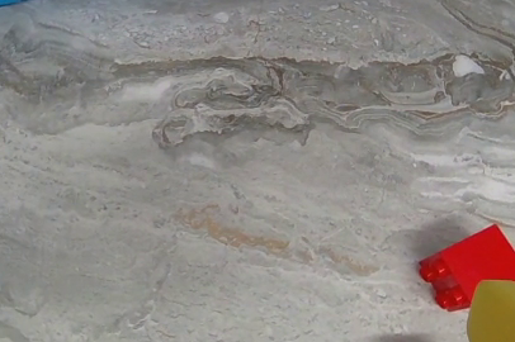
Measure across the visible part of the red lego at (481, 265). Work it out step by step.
Real span ≈ 4.8 cm
Endpoints: (435, 289), (514, 249)
Span in pixels = √((514 - 435)² + (289 - 249)²) = 89 px
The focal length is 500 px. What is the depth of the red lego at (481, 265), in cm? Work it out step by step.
Depth = focal length · real span / span in pixels = 500 · 4.8 / 89 = 27.0 cm
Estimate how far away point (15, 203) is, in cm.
31.5
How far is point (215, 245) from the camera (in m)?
0.302
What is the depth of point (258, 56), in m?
0.359
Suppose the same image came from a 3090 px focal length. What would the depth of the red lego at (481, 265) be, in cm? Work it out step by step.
Depth = focal length · real span / span in pixels = 3090 · 4.8 / 89 = 166.7 cm
